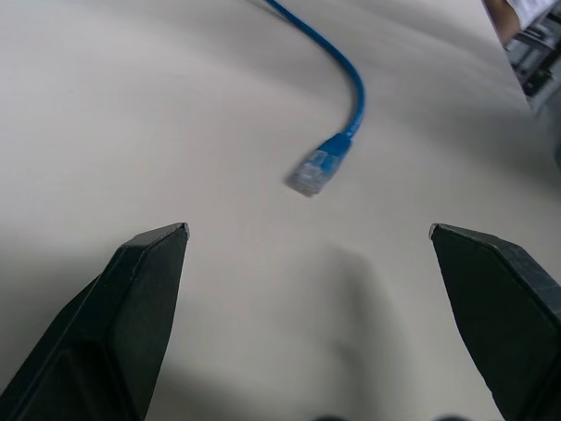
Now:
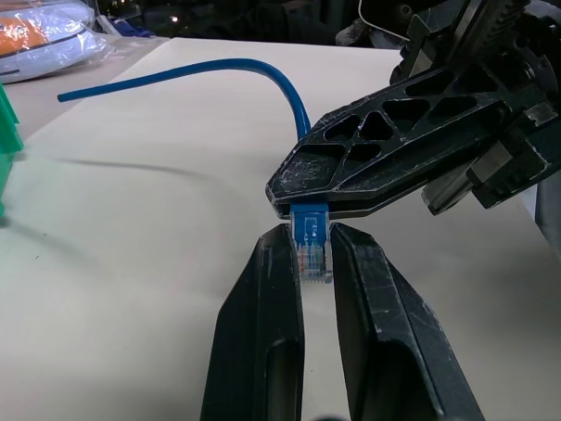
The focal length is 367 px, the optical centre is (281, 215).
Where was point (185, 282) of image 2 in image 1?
[228, 52]
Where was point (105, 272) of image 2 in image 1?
[152, 24]
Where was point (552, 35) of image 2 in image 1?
out of view
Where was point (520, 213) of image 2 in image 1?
[517, 103]
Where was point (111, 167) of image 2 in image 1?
out of view
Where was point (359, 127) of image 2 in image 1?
out of view
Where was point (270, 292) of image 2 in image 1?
on the gripper
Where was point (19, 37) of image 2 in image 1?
out of view
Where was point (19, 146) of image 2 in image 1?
out of view
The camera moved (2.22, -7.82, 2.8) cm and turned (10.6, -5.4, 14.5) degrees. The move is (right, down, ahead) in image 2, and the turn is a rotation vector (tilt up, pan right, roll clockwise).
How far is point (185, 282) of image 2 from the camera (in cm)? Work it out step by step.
Same point in image 1: (228, 52)
Lens distortion: small
With the camera's turn undone = (228, 52) rotated by (-10.6, 5.4, -14.5) degrees = (237, 141)
Parallax in y = 141 - 282 = -141 px
Pixels from centre = 141 - 215 = -74 px
Depth = (focal length * move down - pixels from centre * move ahead) / parallax = (367 * (-7.82) - (-74) * 2.8) / (-141) = (-2869.94 - (-207.2)) / (-141) = -2662.74 / (-141) = 18.9 cm
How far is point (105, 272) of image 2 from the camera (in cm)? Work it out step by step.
Same point in image 1: (152, 24)
Lens distortion: small
With the camera's turn undone = (152, 24) rotated by (-10.6, 5.4, -14.5) degrees = (165, 137)
Parallax in y = 137 - 272 = -135 px
Pixels from centre = 137 - 215 = -78 px
Depth = (focal length * move down - pixels from centre * move ahead) / parallax = (367 * (-7.82) - (-78) * 2.8) / (-135) = (-2869.94 - (-218.4)) / (-135) = -2651.54 / (-135) = 19.6 cm
